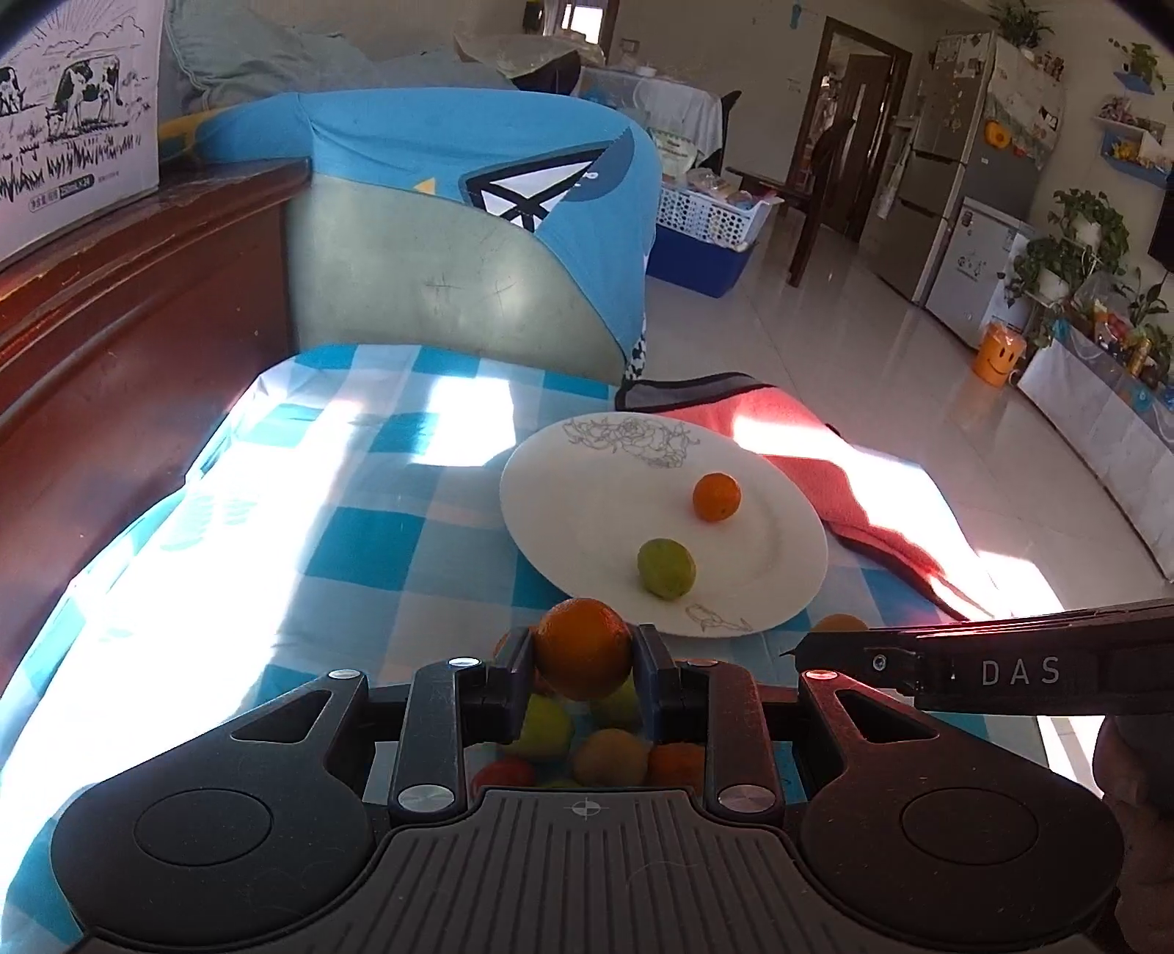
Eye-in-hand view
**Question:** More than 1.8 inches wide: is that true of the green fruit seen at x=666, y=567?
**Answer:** no

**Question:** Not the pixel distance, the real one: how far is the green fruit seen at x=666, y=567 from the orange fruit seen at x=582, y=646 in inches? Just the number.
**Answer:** 5.6

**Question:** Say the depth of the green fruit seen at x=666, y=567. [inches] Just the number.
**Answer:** 10.7

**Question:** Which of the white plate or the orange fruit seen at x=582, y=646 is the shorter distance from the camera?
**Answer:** orange fruit

